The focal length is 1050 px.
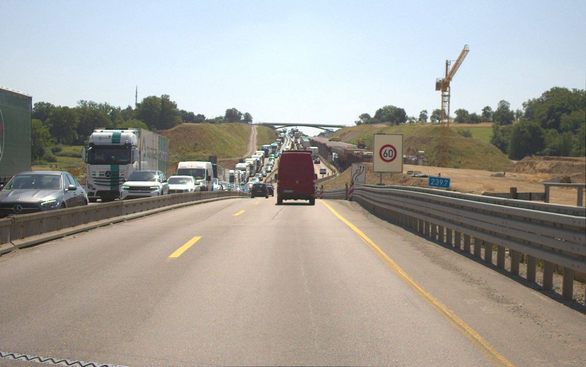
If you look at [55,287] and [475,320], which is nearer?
[475,320]

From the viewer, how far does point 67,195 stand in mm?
25760

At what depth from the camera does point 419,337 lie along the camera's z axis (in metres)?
9.71

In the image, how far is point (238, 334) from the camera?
982cm

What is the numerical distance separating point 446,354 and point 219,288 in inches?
202

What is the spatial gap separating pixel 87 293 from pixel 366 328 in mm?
4046

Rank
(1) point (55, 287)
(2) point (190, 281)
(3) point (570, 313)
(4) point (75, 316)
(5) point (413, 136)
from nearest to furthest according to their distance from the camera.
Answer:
1. (4) point (75, 316)
2. (3) point (570, 313)
3. (1) point (55, 287)
4. (2) point (190, 281)
5. (5) point (413, 136)

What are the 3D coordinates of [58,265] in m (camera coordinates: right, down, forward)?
(-3.56, 1.29, 15.97)

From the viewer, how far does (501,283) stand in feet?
48.7

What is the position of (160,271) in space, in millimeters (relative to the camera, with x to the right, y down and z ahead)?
(-1936, 1339, 15494)

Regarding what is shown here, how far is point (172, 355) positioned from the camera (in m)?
8.57

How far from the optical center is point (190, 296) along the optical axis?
12.6m

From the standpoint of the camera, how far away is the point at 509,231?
1650 cm

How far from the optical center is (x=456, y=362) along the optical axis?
855 centimetres

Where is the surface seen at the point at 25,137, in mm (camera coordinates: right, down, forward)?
(-8245, -1294, 32455)

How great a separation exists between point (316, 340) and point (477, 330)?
5.80 feet

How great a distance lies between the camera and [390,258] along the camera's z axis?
1821cm

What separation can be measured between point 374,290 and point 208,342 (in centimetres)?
465

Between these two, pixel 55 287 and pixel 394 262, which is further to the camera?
pixel 394 262

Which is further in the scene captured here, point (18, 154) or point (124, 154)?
point (124, 154)

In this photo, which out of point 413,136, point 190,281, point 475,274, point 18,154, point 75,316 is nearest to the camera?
point 75,316

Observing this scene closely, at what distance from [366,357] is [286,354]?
0.67 metres

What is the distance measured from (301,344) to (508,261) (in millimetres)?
8614
